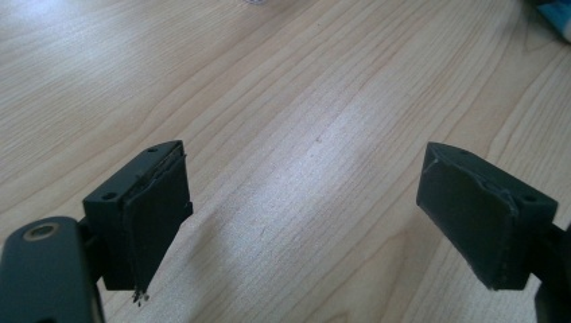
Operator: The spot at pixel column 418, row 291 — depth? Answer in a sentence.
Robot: In this image, the depth of the spot at pixel column 418, row 291 is roughly 10.8 cm.
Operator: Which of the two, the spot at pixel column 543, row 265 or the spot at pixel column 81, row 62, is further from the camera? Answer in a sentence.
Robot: Between the spot at pixel column 543, row 265 and the spot at pixel column 81, row 62, the object deeper in the scene is the spot at pixel column 81, row 62.
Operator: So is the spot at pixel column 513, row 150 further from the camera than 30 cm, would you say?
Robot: no
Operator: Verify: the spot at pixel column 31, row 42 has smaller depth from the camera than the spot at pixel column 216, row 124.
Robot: no
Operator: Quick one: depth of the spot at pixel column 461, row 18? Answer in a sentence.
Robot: The camera sees the spot at pixel column 461, row 18 at a depth of 18.5 cm.
